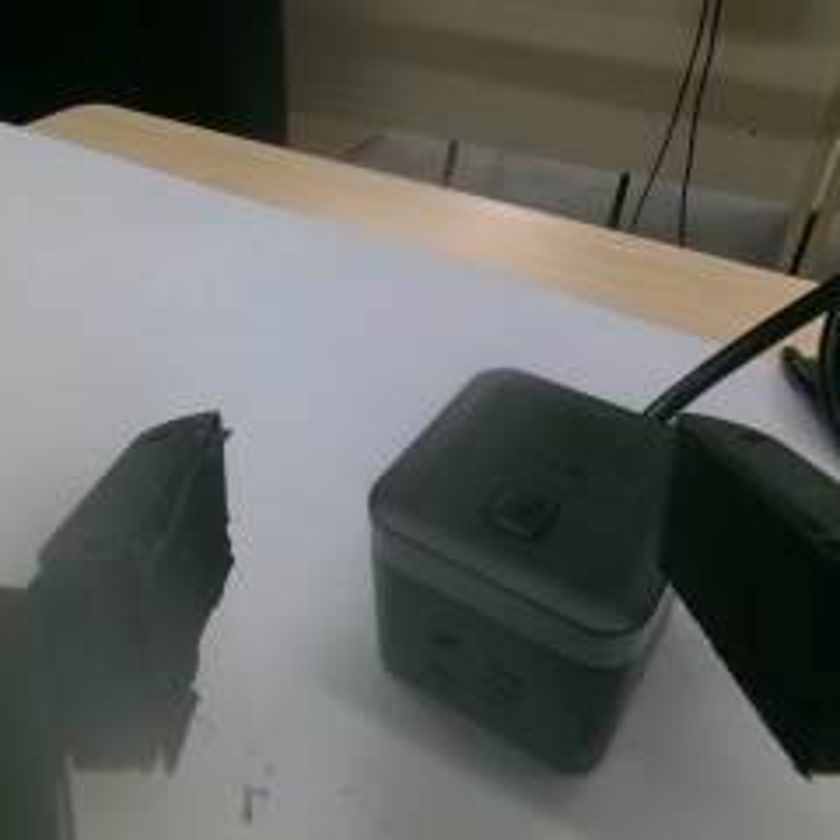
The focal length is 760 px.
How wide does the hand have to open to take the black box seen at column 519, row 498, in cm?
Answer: I'd put it at 6.0 cm.
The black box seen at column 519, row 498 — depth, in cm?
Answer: Around 15.2 cm.
